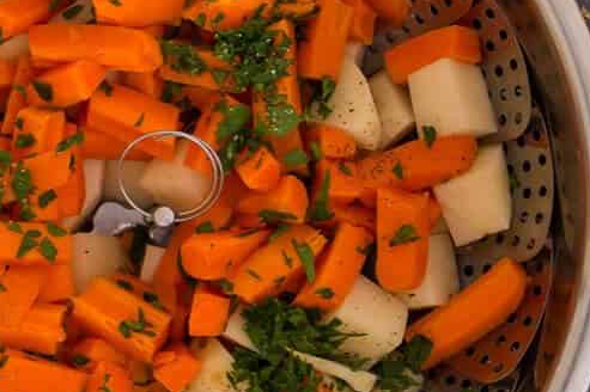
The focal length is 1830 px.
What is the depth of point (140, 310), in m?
0.50
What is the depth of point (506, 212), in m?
0.49
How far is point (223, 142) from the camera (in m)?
0.51
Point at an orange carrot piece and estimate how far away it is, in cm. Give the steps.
Position in the image: (96, 46)
Endpoints: (26, 38), (162, 53)
Apparent size = √((162 - 26)² + (53 - 38)²) = 137 px
Actual size ≈ 3.6 cm
Distance = focal length · actual size / apparent size = 1830 · 3.6 / 137 = 48.1 cm
